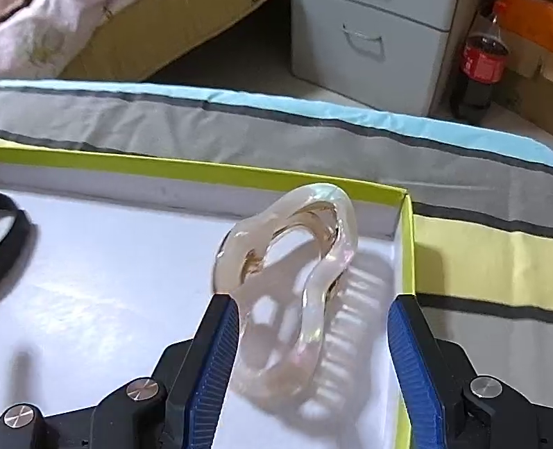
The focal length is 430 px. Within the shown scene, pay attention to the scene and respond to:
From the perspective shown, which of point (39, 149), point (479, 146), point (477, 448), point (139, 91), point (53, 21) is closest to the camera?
point (477, 448)

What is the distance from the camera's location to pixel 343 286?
0.630 ft

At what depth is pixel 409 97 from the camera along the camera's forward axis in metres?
0.91

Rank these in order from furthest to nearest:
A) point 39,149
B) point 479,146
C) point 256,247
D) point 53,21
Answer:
point 53,21
point 479,146
point 39,149
point 256,247

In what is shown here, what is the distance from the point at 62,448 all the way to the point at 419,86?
0.95 metres

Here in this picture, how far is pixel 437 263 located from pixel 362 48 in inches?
31.94

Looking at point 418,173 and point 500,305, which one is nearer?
point 500,305

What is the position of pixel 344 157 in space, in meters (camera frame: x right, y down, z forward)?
(0.038, -0.038, 0.237)

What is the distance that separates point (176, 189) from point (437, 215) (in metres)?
0.14

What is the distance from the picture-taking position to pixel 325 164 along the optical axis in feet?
0.77

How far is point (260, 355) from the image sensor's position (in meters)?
0.17

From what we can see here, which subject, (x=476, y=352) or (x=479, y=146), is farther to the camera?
(x=479, y=146)

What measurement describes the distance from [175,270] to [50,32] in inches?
20.26

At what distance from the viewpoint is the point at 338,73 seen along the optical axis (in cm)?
98.1

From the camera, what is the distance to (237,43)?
3.762ft

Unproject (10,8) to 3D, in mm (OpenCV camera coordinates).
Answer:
(-444, -339, 531)

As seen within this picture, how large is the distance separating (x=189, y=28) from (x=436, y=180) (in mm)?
693

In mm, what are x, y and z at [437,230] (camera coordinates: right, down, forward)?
(82, 3, 208)

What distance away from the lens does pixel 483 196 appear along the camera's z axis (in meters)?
0.22

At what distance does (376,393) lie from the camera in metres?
0.16

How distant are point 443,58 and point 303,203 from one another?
781 mm

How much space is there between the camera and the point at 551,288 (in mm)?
183

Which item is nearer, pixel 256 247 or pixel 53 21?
pixel 256 247
